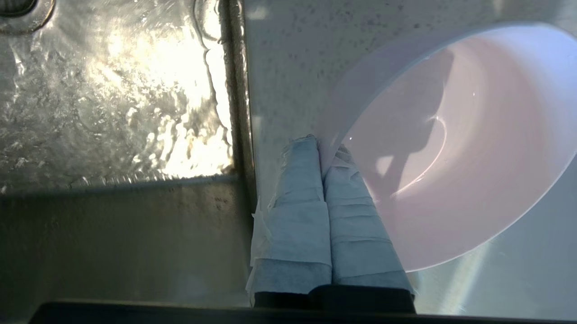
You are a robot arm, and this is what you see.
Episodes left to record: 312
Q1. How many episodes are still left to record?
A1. There are 312 episodes left to record.

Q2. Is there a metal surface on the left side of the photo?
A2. Yes, there is.

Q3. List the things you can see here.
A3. Pale container, taped gripper fingers, metal sink, counter

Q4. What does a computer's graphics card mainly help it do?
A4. Draw images on the screen

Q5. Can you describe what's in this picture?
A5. A gripper with two fingers wrapped in pale tape is at the rim of a pale pinkish bowl-like container, beside a wet metal sink.

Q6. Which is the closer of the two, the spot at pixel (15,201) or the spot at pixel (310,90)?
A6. The spot at pixel (310,90)

